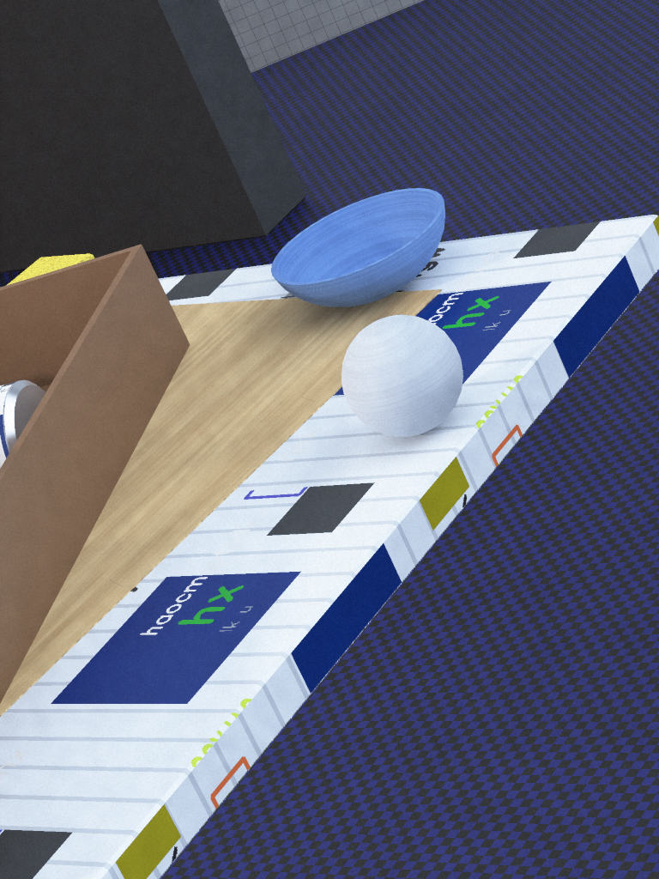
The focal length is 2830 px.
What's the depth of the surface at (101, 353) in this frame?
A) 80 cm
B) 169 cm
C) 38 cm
B
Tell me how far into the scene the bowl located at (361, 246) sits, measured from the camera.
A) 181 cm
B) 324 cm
A
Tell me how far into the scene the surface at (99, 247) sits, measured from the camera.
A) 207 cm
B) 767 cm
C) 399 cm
C
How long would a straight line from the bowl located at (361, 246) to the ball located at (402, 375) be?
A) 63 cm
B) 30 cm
B
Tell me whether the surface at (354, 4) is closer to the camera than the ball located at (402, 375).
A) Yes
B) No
B
